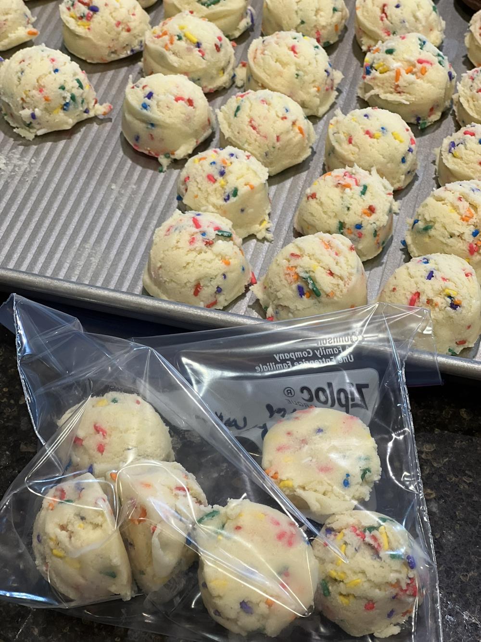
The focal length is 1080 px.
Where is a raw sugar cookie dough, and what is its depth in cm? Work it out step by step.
Pixel: (254, 568)
Endpoints: (227, 504), (281, 630)
Size in the image = sqrt((281 - 227)**2 + (630 - 504)**2) = 137 px
Real size ~ 4.5 cm
Depth = focal length * real size / size in the image = 1080 * 4.5 / 137 = 35.5 cm
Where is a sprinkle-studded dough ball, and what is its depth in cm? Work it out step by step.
Pixel: (82, 543)
Endpoints: (62, 482), (99, 600)
Size in the image = sqrt((99 - 62)**2 + (600 - 482)**2) = 124 px
Real size ~ 4.1 cm
Depth = focal length * real size / size in the image = 1080 * 4.1 / 124 = 35.7 cm
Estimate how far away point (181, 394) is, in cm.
40.3
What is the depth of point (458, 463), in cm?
45.1
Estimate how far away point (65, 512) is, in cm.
36.1
